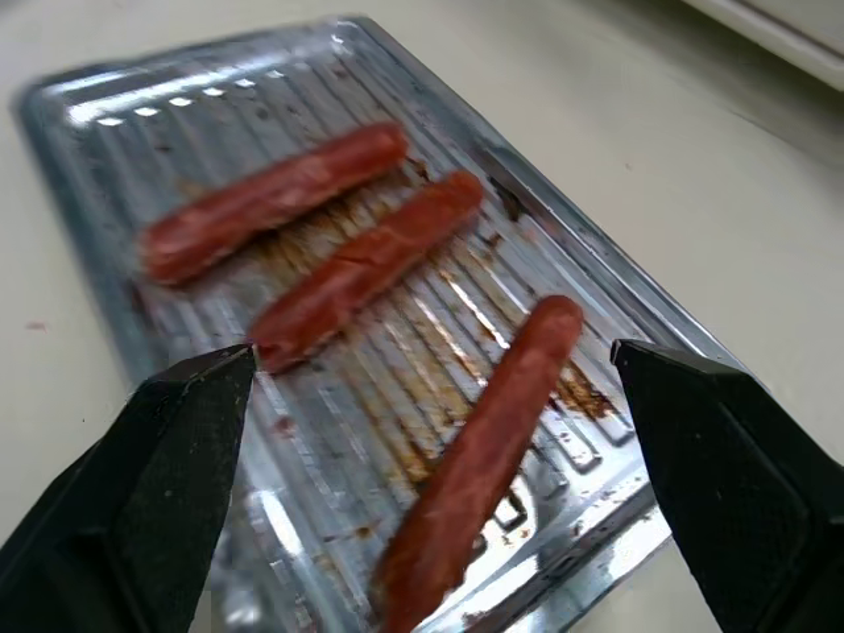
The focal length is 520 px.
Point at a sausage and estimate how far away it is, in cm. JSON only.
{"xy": [483, 442], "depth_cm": 12.7}
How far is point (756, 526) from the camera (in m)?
0.060
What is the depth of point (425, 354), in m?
0.148
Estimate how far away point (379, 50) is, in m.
0.214
